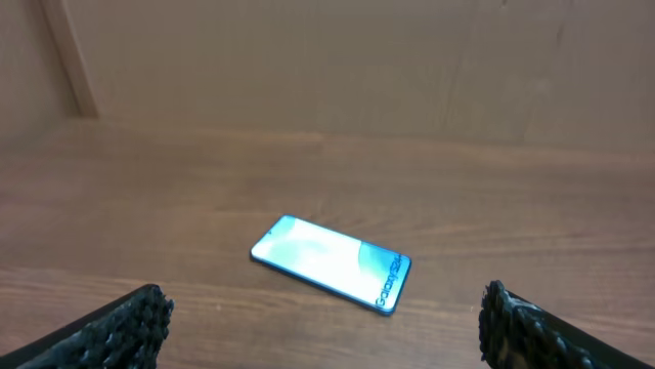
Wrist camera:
### How far ahead of the fingertips, in the direction they point, is the phone at x=346, y=265? Tell me briefly.
Around 7.7in to go.

### How far to the side of the end effector does the phone at x=346, y=265 lie? Tell me briefly.
Looks like 0.7in right.

